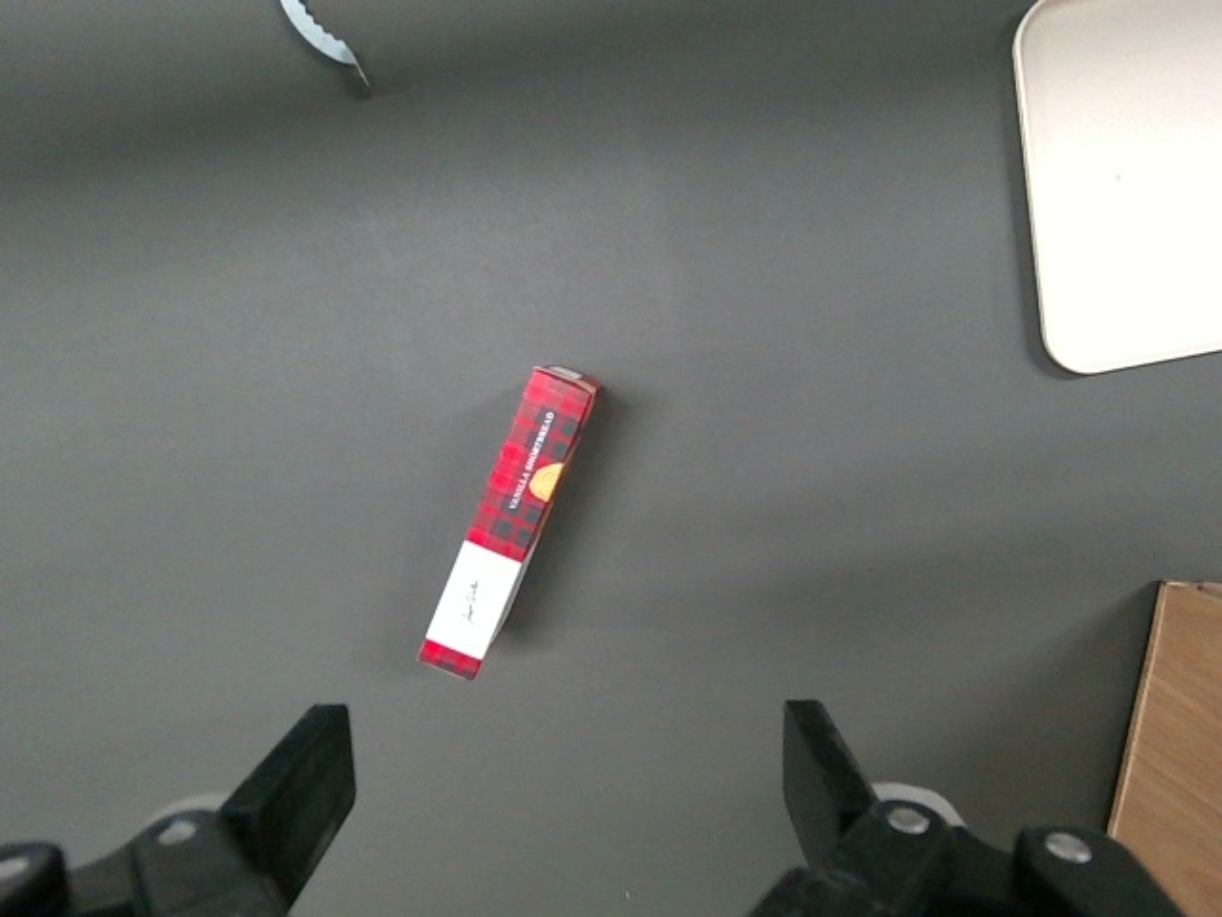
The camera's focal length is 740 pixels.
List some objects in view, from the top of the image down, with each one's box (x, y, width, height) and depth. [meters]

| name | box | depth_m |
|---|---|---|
| white tray | [1014, 0, 208, 373] | 0.524 |
| white serrated object | [281, 0, 89, 88] | 0.517 |
| red plaid box | [418, 367, 182, 313] | 0.496 |

